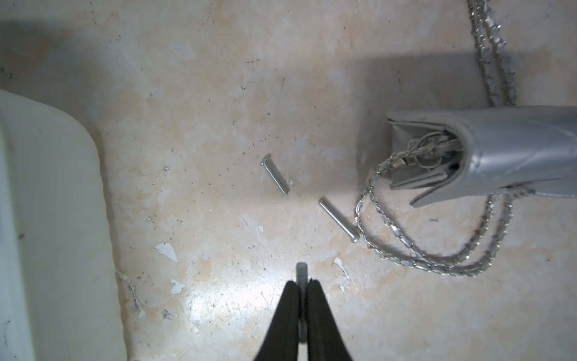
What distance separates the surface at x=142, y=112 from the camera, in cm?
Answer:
16.3cm
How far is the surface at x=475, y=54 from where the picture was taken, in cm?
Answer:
16.8cm
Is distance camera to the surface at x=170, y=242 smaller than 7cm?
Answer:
no
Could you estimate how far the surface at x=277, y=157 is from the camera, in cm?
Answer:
16.7cm
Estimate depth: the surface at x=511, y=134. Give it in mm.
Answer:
79mm
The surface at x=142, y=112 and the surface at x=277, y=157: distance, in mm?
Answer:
112mm
